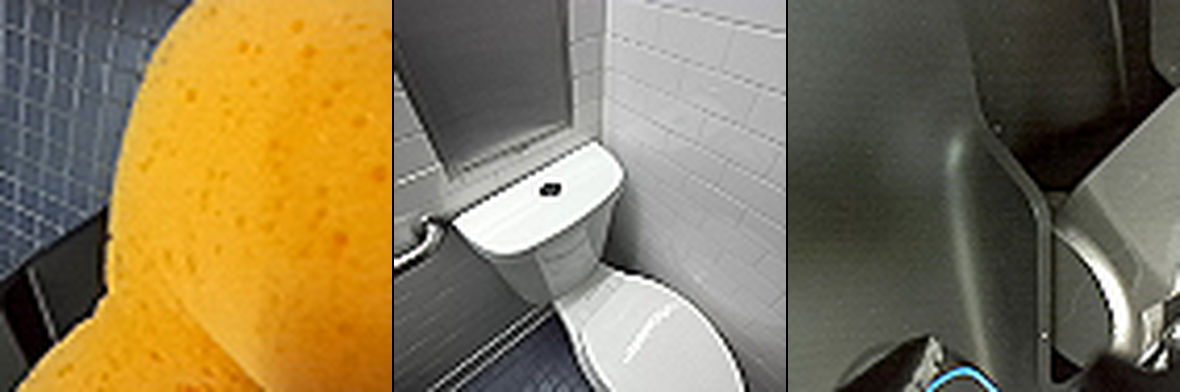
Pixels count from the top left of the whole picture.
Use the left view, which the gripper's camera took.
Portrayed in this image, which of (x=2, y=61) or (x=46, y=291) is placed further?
(x=2, y=61)

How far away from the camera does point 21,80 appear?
2.404 ft

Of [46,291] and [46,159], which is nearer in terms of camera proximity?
[46,291]

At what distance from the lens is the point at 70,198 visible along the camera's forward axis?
771 mm

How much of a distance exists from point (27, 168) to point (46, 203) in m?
0.069

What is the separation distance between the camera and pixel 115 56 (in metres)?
0.639

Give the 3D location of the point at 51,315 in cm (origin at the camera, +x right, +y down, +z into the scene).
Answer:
(-16.8, 14.1, 51.5)

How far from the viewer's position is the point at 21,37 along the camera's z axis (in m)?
0.703

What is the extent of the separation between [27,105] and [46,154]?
0.278 feet

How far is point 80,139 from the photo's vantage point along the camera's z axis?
71.7 cm

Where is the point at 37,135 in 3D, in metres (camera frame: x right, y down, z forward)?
(-0.267, -0.103, 0.758)

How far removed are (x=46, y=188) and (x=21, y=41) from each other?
244 millimetres

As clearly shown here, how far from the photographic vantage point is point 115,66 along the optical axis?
2.114 feet

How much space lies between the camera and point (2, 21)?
27.97 inches

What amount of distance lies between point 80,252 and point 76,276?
0.031m

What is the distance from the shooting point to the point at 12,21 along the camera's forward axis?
0.701 meters

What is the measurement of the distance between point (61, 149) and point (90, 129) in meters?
0.076

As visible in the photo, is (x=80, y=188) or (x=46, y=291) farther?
(x=80, y=188)

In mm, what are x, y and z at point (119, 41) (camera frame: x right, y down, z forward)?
(-106, -219, 627)

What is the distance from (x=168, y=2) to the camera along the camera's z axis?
0.576m

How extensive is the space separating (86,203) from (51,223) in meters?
0.099
